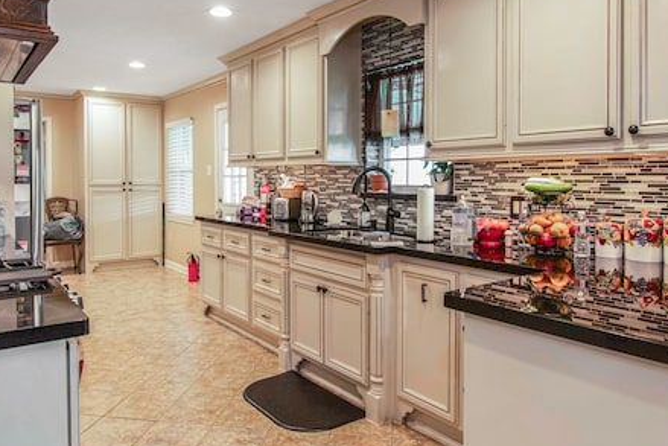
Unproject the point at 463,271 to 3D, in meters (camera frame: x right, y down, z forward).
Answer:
(0.55, 0.20, 2.23)

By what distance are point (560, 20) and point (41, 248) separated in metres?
3.89

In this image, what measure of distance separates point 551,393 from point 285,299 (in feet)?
7.17

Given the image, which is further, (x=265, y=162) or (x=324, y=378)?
(x=265, y=162)

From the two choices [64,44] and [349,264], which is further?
[64,44]

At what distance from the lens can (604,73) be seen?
1.99 metres

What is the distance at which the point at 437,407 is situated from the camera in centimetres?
241

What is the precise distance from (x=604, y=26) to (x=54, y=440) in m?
2.28

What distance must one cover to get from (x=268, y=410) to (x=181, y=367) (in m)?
0.89

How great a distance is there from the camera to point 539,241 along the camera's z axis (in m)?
2.26

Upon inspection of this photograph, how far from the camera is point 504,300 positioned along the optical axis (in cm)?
146

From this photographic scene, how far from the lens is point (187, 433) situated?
2559 mm

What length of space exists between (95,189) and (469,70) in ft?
18.3

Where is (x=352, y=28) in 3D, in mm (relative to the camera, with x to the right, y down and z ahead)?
(114, -1225, 3125)

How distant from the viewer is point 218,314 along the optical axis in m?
4.49

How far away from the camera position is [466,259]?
86.0 inches

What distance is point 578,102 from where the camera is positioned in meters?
2.08

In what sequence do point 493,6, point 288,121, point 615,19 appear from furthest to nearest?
point 288,121 > point 493,6 > point 615,19

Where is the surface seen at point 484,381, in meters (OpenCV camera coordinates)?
(0.42, 0.44, 1.47)

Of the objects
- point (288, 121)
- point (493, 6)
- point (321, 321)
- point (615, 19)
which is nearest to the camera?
point (615, 19)

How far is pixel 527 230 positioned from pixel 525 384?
106cm

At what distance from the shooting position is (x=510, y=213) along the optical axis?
2634mm

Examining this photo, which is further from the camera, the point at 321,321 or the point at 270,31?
the point at 270,31
